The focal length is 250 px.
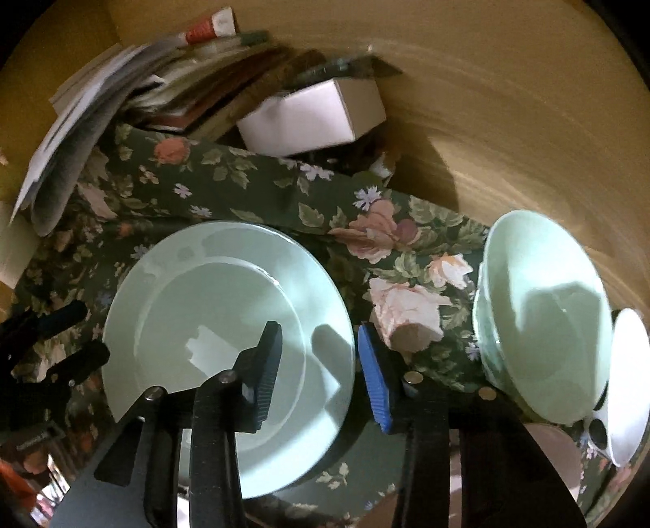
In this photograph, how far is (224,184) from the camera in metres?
0.119

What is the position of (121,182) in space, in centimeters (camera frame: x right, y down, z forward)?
(-13.1, -5.9, 12.3)

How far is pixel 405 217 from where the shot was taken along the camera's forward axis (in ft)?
0.446

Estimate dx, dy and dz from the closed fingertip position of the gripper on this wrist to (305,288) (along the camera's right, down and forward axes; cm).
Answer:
(-0.8, -2.5, 1.9)

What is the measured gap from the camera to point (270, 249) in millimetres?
158

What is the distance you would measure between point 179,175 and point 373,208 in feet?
0.356

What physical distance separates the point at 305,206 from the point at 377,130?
0.268 ft

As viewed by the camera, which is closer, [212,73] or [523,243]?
[212,73]

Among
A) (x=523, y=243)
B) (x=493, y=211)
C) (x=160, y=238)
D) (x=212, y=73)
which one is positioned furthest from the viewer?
(x=160, y=238)

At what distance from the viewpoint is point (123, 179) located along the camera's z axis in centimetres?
12.1

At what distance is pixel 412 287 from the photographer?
6.27 inches

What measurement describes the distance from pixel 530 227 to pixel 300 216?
165mm

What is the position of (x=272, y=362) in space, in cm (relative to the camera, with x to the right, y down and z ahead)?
(-1.8, 3.7, 9.4)

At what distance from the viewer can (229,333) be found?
15.0 centimetres

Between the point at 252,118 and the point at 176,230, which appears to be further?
the point at 176,230

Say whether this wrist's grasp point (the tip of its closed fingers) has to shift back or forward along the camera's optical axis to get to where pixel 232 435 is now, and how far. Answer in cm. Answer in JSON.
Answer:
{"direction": "back", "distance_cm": 7.6}

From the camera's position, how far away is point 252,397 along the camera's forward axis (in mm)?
70

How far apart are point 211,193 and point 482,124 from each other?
175 mm

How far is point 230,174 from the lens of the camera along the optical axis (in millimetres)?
114

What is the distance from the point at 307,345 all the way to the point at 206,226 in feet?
0.353

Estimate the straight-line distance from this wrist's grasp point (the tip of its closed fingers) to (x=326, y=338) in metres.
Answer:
0.005

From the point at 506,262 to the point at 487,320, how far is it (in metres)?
0.076

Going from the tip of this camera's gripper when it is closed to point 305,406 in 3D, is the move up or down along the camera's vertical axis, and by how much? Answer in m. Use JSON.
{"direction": "down", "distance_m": 0.039}

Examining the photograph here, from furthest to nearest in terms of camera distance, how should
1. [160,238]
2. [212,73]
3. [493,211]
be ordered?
[160,238], [493,211], [212,73]

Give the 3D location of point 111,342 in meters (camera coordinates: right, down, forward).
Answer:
(-0.159, 0.057, 0.139)

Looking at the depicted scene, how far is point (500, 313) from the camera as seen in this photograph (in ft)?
0.483

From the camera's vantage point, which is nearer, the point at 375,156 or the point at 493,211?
the point at 375,156
